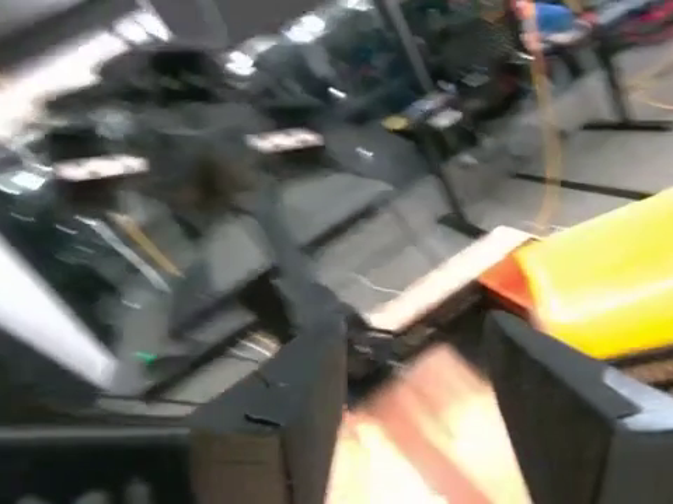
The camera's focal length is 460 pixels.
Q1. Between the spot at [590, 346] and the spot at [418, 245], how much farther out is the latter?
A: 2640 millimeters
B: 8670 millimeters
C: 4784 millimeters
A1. A: 2640 millimeters

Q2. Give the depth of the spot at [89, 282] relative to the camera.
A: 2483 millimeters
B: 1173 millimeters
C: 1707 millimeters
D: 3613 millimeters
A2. D: 3613 millimeters

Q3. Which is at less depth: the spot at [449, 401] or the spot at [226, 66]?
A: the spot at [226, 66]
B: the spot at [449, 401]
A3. A: the spot at [226, 66]

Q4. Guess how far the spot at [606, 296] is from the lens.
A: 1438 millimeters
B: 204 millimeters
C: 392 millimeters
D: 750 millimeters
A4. C: 392 millimeters

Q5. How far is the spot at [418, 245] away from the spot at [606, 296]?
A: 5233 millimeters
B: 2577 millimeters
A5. B: 2577 millimeters

